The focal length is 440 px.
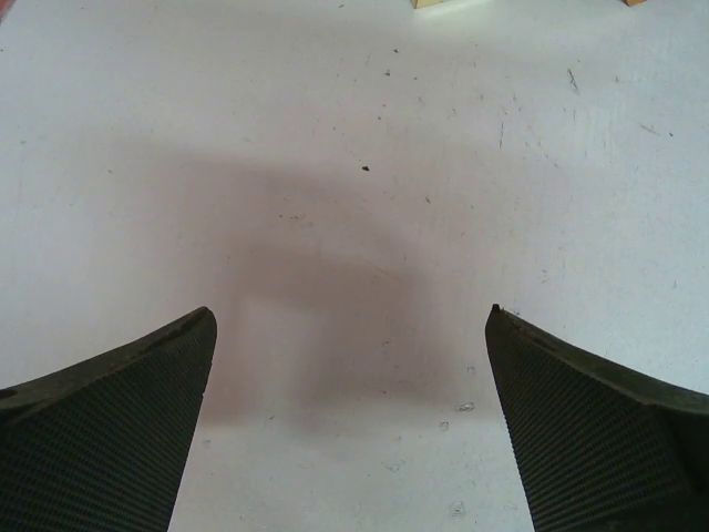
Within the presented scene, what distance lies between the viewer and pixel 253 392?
179 millimetres

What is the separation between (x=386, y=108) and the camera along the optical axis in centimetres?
22.6

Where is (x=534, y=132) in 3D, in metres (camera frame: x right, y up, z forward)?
(0.093, 0.069, 0.225)

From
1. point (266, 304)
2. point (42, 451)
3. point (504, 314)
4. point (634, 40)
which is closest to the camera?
point (42, 451)

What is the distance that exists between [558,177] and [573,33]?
0.318 feet

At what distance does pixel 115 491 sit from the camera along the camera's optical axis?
0.090m

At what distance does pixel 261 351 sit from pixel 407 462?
0.075 m

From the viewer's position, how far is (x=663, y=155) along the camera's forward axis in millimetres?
224

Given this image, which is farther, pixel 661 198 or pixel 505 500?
pixel 661 198

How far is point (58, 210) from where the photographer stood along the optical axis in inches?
7.90

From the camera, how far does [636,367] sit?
189 millimetres

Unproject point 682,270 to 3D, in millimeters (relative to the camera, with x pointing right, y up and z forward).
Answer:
(156, -3, 205)

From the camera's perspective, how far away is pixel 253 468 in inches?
6.71

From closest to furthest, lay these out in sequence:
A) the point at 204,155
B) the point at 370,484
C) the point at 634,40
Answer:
1. the point at 370,484
2. the point at 204,155
3. the point at 634,40

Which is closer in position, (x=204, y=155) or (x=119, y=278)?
(x=119, y=278)

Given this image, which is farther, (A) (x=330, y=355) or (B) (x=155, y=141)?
(B) (x=155, y=141)

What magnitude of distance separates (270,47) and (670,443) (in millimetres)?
242

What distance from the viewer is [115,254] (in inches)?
7.68

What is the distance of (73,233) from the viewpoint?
0.648 feet

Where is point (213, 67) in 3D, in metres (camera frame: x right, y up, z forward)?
(-0.075, 0.105, 0.229)

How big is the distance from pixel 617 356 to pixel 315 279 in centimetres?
13.8

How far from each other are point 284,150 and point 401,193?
62mm

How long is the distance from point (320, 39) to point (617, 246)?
0.615ft
